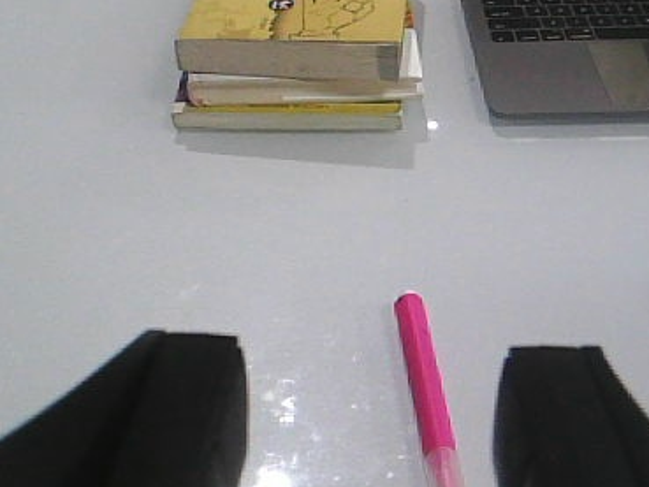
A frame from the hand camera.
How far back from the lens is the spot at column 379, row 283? 0.482 m
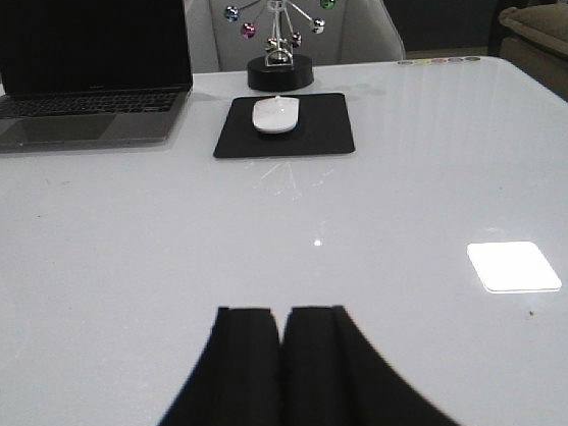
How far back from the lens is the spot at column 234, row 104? 0.727 m
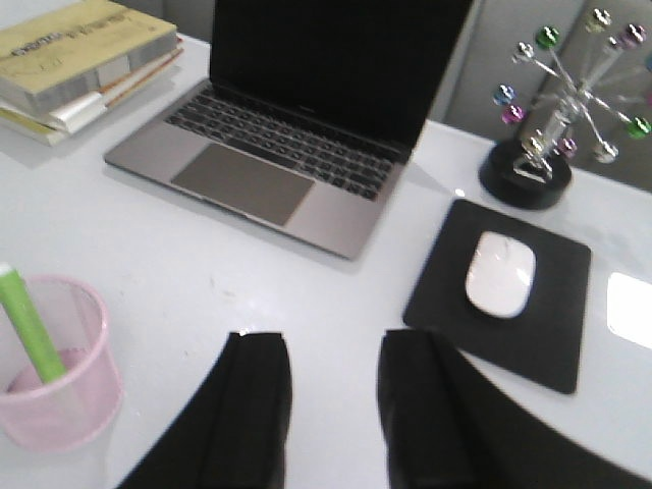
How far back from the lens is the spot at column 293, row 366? 0.424 m
